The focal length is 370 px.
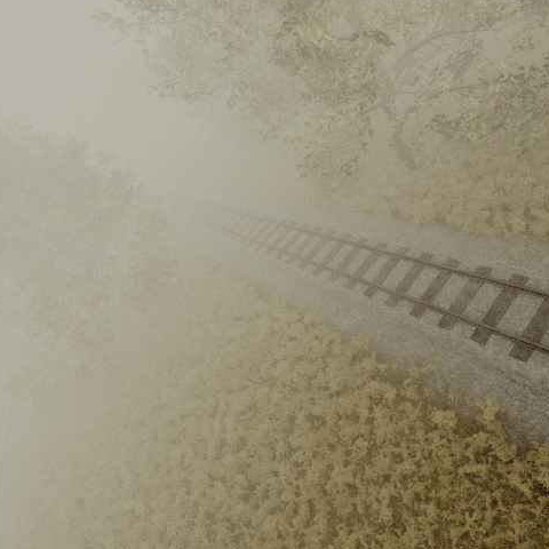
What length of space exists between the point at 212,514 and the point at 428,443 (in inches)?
298

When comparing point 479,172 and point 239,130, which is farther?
point 239,130

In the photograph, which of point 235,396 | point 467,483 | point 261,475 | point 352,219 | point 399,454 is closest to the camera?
point 467,483

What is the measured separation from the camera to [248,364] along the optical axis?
50.5ft

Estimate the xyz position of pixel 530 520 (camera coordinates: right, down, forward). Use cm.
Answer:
(553, 531, 828)

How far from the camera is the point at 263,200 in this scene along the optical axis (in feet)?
80.4

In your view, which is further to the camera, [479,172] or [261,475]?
[479,172]

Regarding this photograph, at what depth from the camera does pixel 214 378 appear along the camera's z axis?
52.0 ft

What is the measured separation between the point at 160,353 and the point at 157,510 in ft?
25.3

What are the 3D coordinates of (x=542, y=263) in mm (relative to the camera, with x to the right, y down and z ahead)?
(7997, -358, 11085)

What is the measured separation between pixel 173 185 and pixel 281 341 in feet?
96.0

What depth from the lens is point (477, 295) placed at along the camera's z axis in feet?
37.5

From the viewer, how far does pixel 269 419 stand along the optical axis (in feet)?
45.1

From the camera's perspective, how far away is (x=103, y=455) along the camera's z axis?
1716 cm

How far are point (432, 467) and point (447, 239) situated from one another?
305 inches

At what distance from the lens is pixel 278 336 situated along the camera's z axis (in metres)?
15.9

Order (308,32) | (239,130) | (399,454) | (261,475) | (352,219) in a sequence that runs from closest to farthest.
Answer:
(308,32) → (399,454) → (261,475) → (352,219) → (239,130)

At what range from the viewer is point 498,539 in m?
8.18

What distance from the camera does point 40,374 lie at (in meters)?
21.4

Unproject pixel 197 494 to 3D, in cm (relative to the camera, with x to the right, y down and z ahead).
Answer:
(-272, 767, 1311)

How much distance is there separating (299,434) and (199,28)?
14.1 metres

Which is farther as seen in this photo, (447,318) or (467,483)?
(447,318)

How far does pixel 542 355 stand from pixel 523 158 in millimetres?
9191
